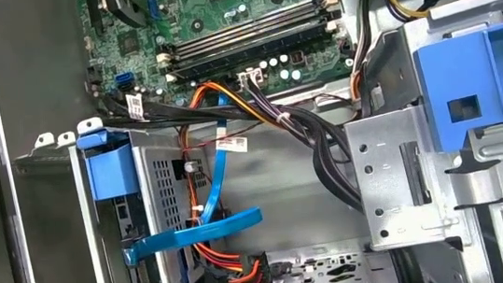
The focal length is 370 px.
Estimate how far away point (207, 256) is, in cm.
26.1
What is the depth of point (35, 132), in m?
0.280
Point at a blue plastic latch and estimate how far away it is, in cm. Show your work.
Position in the image: (460, 68)
Edges: (458, 37), (476, 128)
Apparent span = sqrt((476 - 458)**2 + (128 - 37)**2) = 93 px
Actual span ~ 3.8 cm
Depth = focal length * actual span / apparent span = 370 * 3.8 / 93 = 15.1 cm
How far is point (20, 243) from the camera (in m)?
0.226
